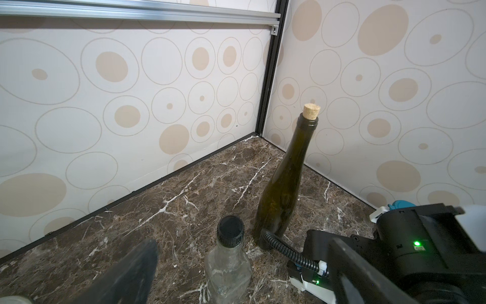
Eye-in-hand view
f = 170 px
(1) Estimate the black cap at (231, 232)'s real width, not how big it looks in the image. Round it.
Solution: 3 centimetres.
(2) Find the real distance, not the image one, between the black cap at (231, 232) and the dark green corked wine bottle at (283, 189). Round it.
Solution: 17 centimetres.
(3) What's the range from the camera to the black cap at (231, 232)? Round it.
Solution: 17 centimetres.
